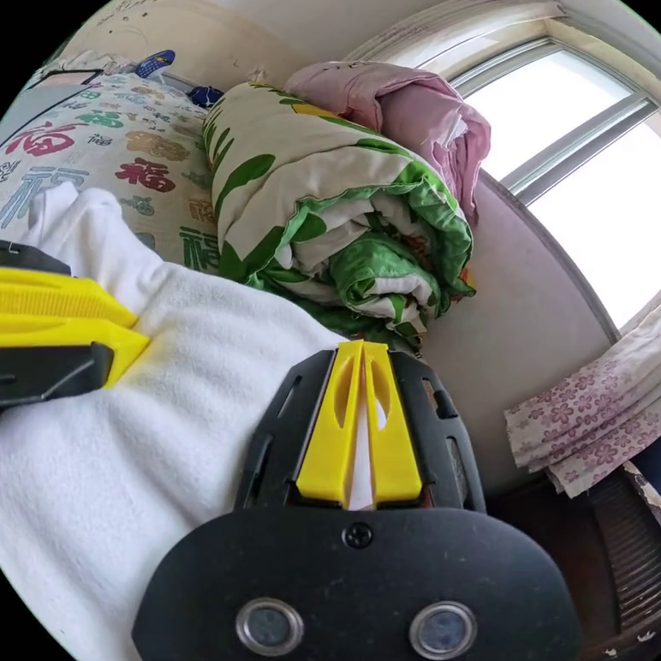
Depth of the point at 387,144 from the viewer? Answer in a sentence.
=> Relative to the camera, the point at 387,144 sits at a depth of 294 mm.
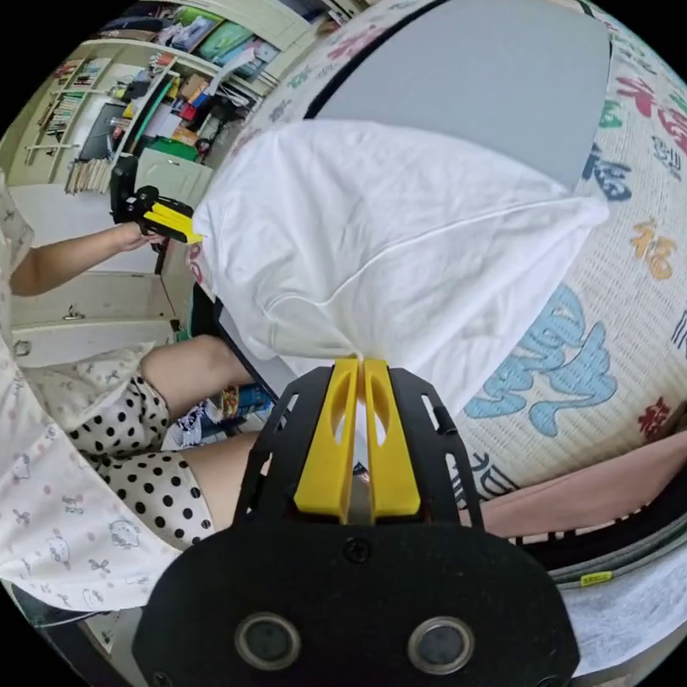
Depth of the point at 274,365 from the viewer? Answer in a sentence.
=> Relative to the camera, the point at 274,365 sits at a depth of 453 mm.
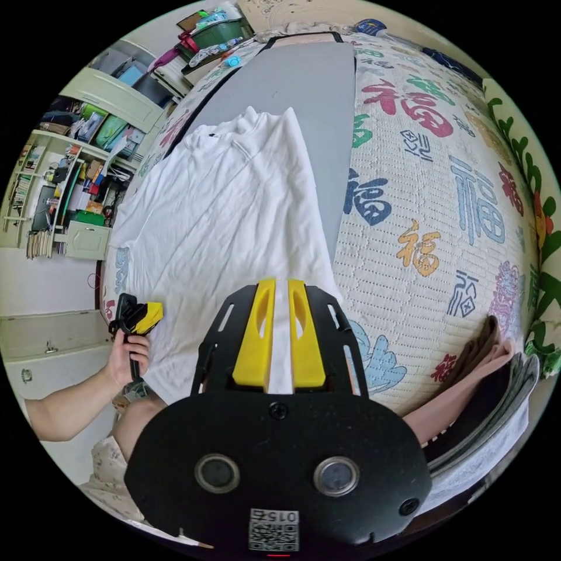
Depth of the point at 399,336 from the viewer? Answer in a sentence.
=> Relative to the camera, the point at 399,336 sits at a depth of 209 mm.
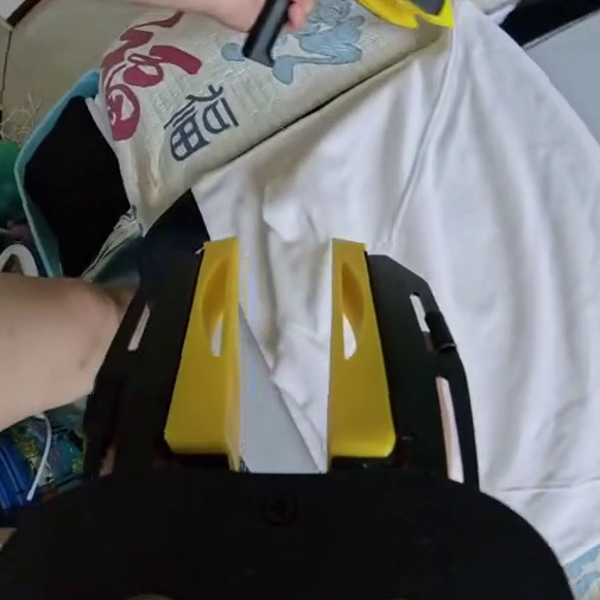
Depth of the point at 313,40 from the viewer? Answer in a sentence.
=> Relative to the camera, the point at 313,40 sits at a depth of 329 mm.
